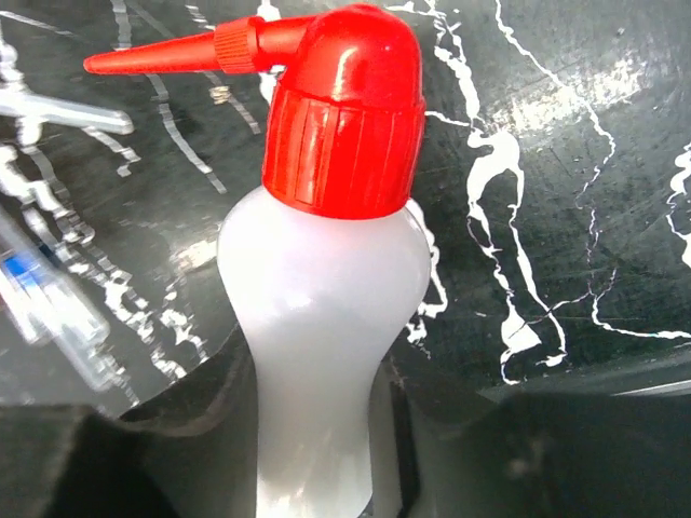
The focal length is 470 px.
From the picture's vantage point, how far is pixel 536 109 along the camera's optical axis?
15.7cm

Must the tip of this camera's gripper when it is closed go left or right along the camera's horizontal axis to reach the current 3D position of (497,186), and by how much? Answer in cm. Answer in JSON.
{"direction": "right", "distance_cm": 6.3}

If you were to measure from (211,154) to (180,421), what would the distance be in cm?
13.6

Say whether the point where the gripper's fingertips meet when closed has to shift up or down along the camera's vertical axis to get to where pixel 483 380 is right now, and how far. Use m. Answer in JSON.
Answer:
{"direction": "down", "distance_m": 0.034}

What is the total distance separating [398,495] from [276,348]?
0.038 metres

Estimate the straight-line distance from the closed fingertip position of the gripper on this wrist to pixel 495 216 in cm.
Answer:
7.8

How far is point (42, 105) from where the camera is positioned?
0.184 meters

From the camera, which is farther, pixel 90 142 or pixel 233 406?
pixel 90 142

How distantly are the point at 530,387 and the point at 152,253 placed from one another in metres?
0.180

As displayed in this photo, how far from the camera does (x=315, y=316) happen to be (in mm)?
98

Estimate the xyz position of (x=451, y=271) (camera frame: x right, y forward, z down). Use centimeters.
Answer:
(4.2, 18.9, 0.5)

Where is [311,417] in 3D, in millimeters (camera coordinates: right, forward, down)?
(-8, 110, 37)

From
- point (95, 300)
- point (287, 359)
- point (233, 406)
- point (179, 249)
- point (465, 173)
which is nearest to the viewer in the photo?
point (233, 406)

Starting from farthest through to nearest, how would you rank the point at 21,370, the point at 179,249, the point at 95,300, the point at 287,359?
1. the point at 21,370
2. the point at 95,300
3. the point at 179,249
4. the point at 287,359

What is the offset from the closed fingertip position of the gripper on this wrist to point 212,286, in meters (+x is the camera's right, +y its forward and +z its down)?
(-0.053, 0.063, -0.008)

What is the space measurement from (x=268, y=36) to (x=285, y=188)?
0.108ft

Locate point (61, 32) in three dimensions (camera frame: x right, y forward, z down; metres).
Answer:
(-0.106, 0.169, -0.085)

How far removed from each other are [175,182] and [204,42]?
3.71 inches

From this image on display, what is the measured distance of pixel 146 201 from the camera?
19.7cm

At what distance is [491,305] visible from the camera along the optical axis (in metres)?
0.194

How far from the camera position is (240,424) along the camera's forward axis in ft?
0.292

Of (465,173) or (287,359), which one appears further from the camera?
(465,173)

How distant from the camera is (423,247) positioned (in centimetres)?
10.8

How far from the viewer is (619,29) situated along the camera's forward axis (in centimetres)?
14.4

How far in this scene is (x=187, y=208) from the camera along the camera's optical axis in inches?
7.70

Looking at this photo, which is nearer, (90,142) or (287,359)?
(287,359)
